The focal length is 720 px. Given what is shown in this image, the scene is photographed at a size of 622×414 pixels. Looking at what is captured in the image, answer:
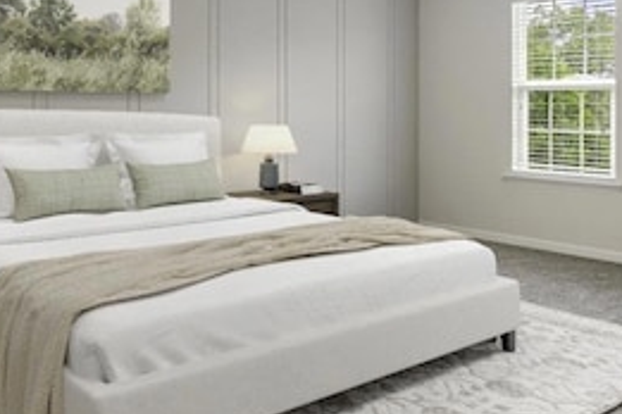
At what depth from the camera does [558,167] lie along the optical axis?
5931mm

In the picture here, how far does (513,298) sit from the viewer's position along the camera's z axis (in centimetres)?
348

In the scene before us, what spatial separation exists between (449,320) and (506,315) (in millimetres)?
417

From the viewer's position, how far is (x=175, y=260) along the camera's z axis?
9.67 feet

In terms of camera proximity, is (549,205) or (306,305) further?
(549,205)

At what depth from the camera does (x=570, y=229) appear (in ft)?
19.1

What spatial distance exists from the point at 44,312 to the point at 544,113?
4670 mm

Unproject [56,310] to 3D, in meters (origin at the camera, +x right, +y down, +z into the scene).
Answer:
(-0.82, 0.32, 2.42)

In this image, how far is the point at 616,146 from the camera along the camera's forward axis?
5.47m

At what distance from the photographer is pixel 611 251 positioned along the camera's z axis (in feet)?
18.3

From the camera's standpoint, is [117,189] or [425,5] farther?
[425,5]

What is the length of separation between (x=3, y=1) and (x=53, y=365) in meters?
2.97

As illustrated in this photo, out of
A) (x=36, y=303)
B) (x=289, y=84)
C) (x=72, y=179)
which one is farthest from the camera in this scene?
(x=289, y=84)

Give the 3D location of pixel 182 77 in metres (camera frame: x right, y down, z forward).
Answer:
(-0.95, -0.98, 5.31)

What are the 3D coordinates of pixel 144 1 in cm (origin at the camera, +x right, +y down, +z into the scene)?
(-117, -147, 499)

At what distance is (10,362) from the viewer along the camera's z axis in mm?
2557

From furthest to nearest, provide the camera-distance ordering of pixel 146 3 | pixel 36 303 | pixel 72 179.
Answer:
pixel 146 3, pixel 72 179, pixel 36 303

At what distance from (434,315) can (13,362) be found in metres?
1.64

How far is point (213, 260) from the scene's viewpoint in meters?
2.94

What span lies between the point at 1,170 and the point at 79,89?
89cm

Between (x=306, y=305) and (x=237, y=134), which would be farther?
(x=237, y=134)

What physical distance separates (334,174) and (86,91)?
2.35m

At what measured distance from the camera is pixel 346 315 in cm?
287
